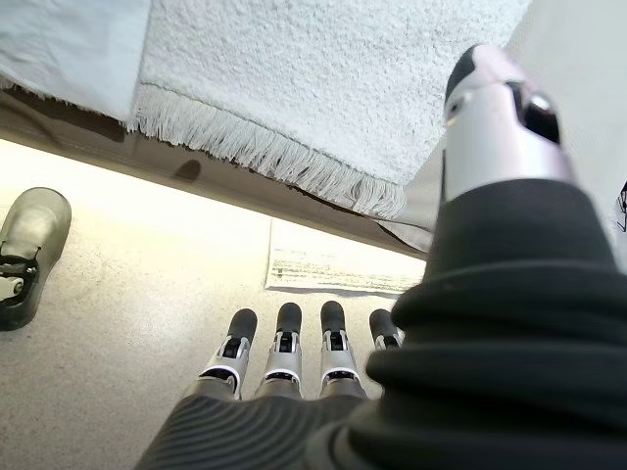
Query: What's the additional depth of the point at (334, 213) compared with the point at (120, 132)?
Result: 11.9 centimetres
